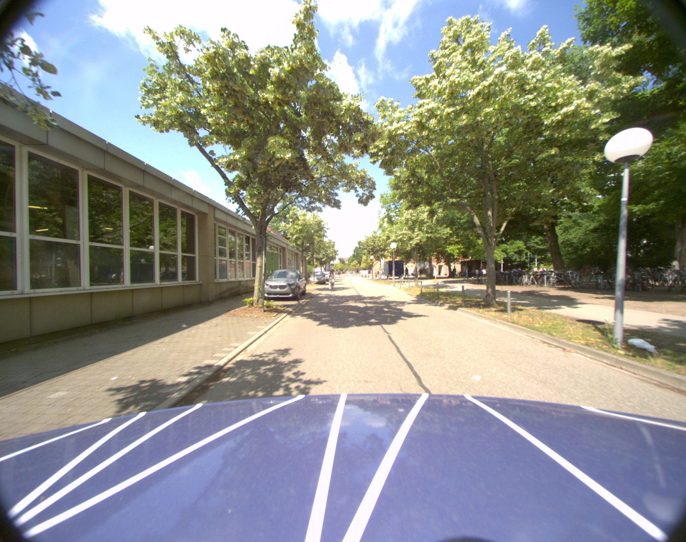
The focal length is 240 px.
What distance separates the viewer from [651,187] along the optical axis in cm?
766

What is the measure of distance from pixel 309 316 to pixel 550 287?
706 inches

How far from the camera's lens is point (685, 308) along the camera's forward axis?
8160 mm

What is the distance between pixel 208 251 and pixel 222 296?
2.86 metres

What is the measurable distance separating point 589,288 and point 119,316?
24508mm

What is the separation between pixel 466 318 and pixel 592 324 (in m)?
3.17

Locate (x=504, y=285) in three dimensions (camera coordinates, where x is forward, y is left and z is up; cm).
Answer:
(2035, -1348, -99)

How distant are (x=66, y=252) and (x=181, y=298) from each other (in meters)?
4.05

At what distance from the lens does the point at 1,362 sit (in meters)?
4.42

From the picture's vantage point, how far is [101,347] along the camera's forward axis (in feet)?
17.4

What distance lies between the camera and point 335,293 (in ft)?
58.8

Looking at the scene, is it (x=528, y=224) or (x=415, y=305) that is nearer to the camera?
(x=415, y=305)

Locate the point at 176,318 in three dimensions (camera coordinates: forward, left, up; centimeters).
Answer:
(857, 597, -159)

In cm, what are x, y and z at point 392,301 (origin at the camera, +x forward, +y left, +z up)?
(1316, -261, -152)

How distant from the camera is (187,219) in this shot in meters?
10.8

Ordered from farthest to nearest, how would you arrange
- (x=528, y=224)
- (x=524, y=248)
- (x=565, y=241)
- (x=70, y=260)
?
(x=524, y=248), (x=565, y=241), (x=528, y=224), (x=70, y=260)

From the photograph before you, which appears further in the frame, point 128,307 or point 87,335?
point 128,307

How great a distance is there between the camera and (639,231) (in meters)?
22.0

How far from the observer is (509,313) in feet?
27.5

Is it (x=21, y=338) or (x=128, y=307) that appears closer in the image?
(x=21, y=338)

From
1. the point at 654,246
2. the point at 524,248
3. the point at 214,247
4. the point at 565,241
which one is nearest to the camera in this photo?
the point at 214,247

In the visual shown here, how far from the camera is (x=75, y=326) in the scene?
5.78 m

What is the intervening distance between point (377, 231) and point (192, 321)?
32119 mm
